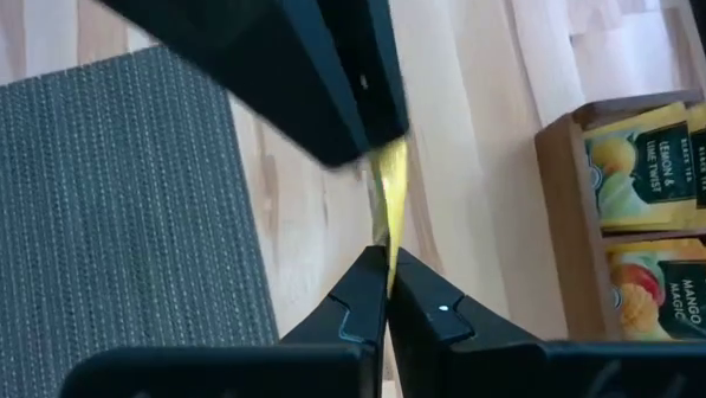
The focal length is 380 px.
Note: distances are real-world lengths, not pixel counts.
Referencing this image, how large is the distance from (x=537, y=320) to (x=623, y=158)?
0.122 metres

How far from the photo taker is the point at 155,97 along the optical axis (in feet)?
1.013

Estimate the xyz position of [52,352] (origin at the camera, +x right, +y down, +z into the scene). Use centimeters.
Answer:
(-22.2, 11.4, 28.2)

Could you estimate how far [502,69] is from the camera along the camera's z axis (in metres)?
0.297

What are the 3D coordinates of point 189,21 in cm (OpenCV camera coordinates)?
(-3.3, -3.5, 7.7)

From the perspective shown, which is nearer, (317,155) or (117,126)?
(317,155)

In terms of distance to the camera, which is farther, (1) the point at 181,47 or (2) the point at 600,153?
(2) the point at 600,153

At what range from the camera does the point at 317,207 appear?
0.289 meters

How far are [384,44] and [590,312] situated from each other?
0.750ft

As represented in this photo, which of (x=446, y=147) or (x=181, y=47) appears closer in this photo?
(x=181, y=47)

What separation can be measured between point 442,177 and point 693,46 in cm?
21.8

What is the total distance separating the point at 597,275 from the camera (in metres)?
0.228

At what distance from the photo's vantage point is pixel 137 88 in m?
0.311

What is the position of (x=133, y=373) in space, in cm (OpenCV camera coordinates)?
(-1.9, 1.5, 3.3)

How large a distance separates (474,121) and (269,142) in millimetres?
158

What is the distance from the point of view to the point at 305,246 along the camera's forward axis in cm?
28.5

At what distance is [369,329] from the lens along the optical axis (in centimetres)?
6.2

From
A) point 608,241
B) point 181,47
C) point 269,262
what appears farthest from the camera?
point 269,262

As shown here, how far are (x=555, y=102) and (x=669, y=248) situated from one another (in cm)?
13.2

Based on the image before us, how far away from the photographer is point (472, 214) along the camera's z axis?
0.926ft

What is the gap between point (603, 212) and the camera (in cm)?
24.5

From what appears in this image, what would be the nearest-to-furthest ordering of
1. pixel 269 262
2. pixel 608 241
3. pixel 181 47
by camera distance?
pixel 181 47, pixel 608 241, pixel 269 262

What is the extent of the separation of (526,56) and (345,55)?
0.839ft
